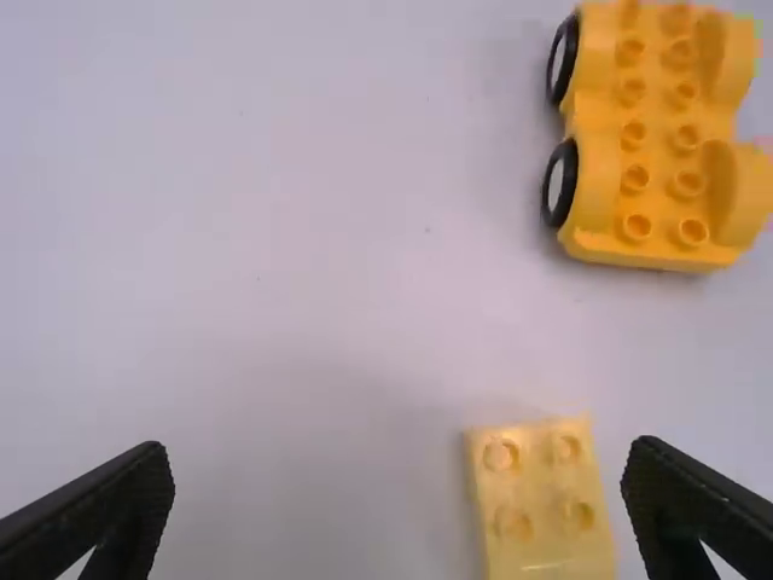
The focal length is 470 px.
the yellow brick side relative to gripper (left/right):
right
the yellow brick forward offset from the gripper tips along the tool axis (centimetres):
1.4
